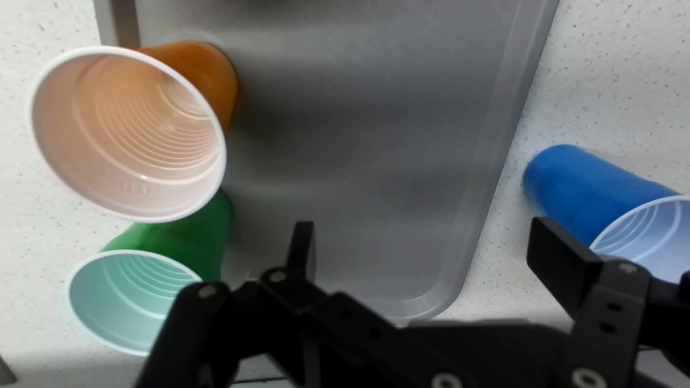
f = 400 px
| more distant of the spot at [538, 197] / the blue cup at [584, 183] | the spot at [538, 197] |
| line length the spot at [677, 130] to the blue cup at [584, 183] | 13.7 cm |
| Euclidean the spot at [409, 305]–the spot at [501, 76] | 24.8 cm |
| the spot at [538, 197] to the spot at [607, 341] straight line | 27.4 cm |
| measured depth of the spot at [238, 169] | 33.8 cm |
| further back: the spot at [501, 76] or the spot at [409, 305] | the spot at [409, 305] |
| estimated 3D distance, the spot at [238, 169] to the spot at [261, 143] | 3.2 cm |
